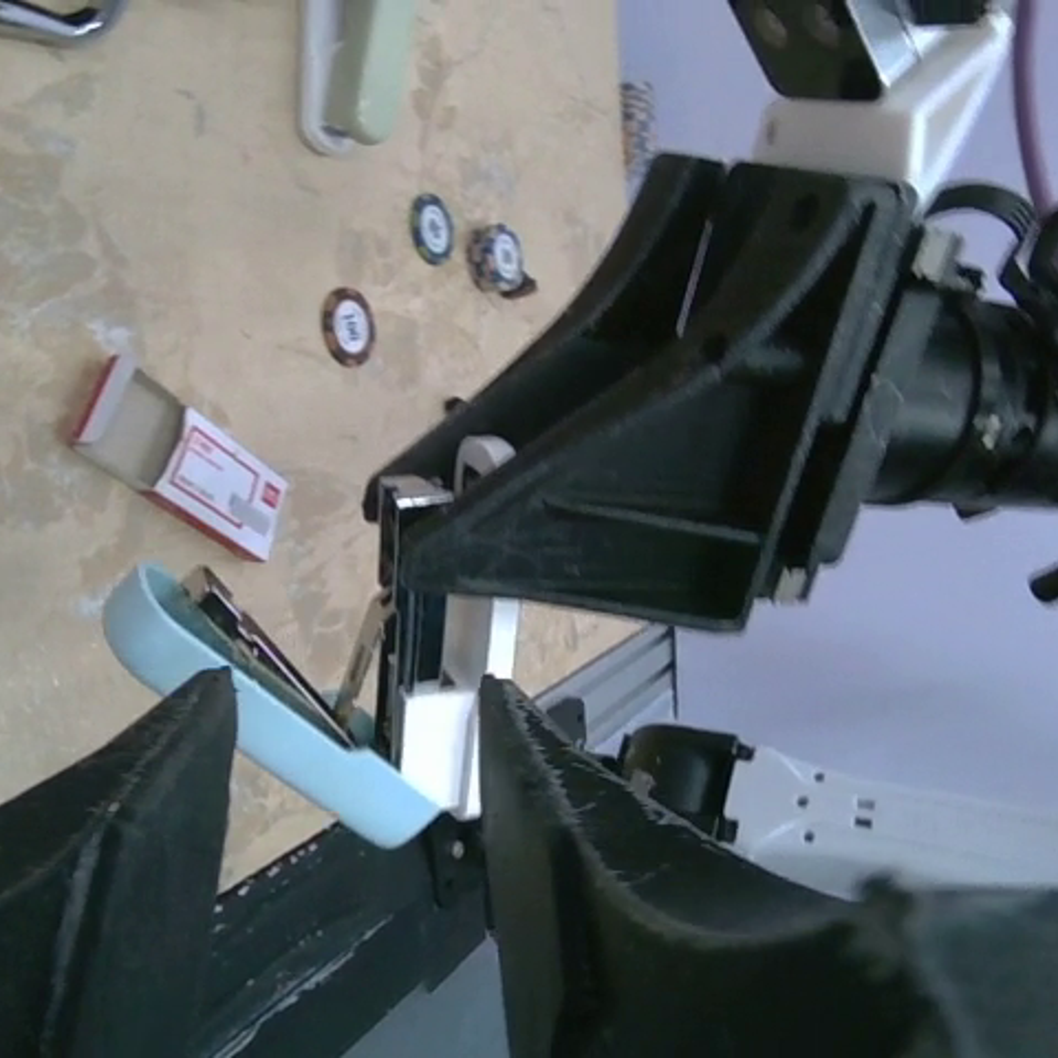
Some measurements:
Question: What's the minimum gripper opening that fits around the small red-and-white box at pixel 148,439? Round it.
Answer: Maybe 4 centimeters.

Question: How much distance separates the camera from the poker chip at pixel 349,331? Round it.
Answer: Maybe 48 centimeters.

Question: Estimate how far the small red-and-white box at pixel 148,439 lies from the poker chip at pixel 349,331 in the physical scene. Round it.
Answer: My estimate is 14 centimeters.

